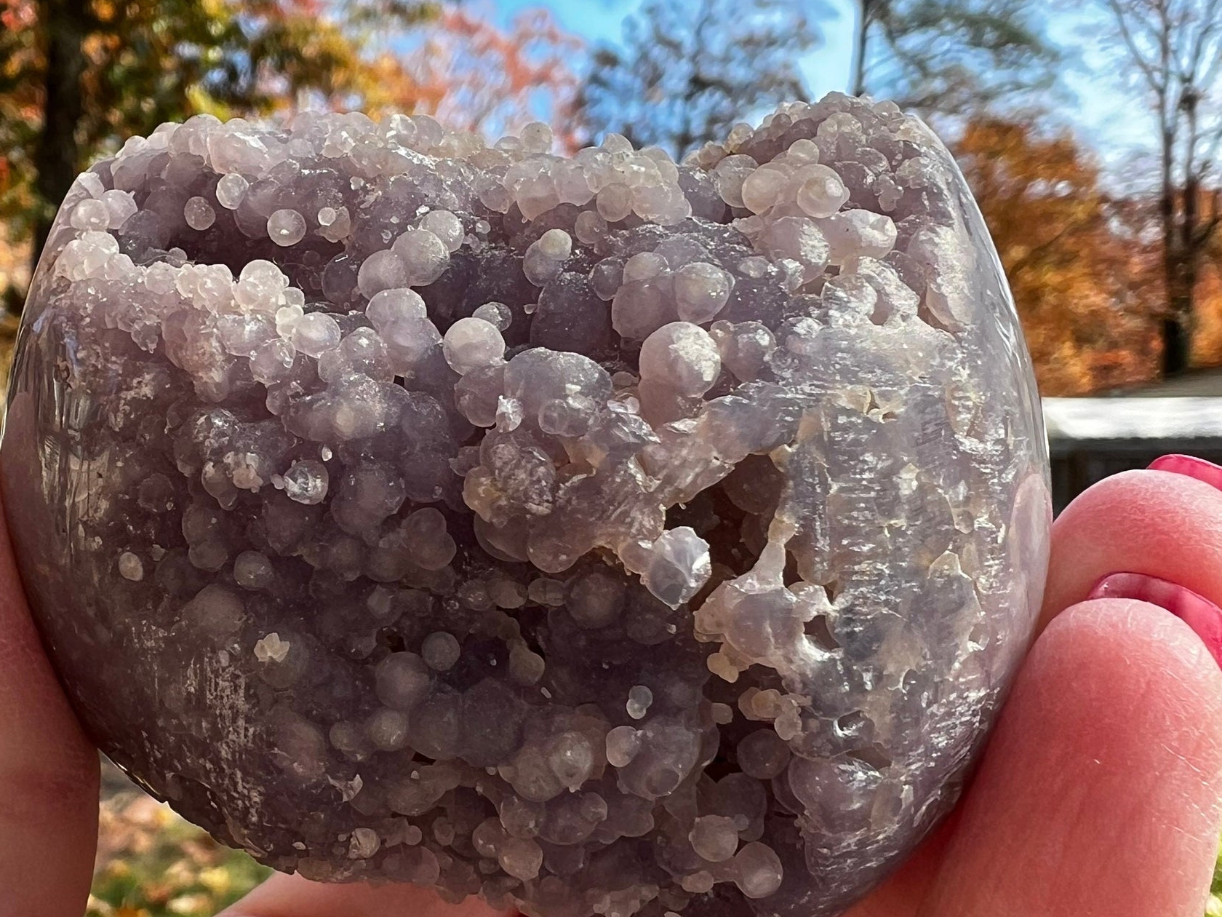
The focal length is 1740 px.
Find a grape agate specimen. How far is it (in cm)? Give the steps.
Position in the image: (540, 503)
Endpoints: (11, 427), (1038, 578)
Size in the image = √((1038 − 11)² + (578 − 427)²) = 1038 px
Physical size ≈ 6.7 cm
Distance from the camera = focal length × physical size / size in the image = 1740 × 6.7 / 1038 = 11.2 cm
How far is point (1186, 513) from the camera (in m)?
0.125
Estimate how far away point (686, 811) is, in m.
0.111
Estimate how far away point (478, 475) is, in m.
0.106
